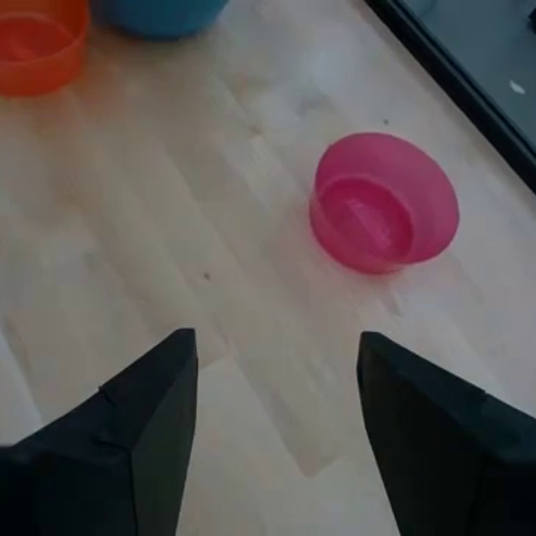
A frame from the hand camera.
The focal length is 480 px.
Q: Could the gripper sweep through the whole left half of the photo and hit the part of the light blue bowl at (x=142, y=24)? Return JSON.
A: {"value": "yes"}
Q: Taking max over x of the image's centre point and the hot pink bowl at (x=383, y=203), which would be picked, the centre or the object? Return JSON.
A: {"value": "the object"}
